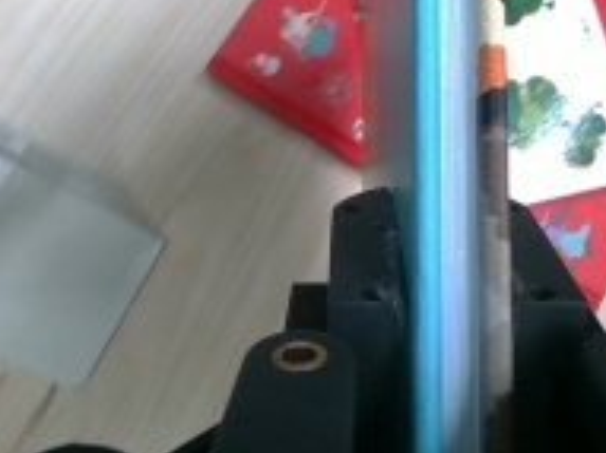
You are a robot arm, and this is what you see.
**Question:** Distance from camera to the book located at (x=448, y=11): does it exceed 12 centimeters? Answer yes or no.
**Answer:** No

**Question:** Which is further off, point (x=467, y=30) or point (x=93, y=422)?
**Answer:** point (x=93, y=422)

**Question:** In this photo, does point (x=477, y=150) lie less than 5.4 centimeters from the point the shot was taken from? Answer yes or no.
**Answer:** No

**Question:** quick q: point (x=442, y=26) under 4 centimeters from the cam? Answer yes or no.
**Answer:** No

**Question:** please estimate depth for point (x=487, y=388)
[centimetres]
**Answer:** 7.2

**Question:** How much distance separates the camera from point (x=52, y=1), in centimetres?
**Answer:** 36.9

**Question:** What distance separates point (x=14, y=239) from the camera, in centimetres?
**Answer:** 35.1

